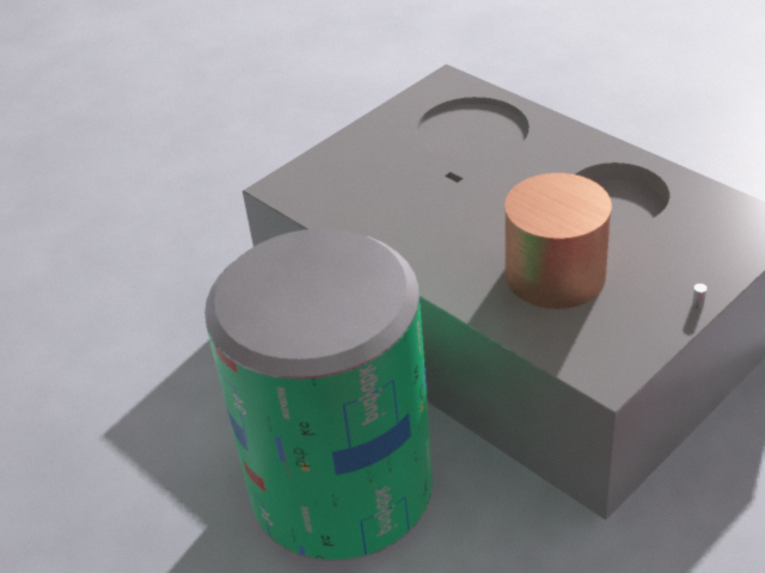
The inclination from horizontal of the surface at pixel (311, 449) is 90 deg.
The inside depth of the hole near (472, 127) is 0.4cm.
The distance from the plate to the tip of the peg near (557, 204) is 3.6cm.
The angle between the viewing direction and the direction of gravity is 48 deg.
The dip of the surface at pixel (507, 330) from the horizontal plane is 0 deg.
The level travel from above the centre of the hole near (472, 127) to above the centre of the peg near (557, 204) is 11.1cm.
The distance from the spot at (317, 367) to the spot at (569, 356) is 10.7cm.
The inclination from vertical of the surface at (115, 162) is 90 deg.
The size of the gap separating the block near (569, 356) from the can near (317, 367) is 2.0cm.
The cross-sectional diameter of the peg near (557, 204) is 4.0cm.
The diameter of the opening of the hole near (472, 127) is 5.3cm.
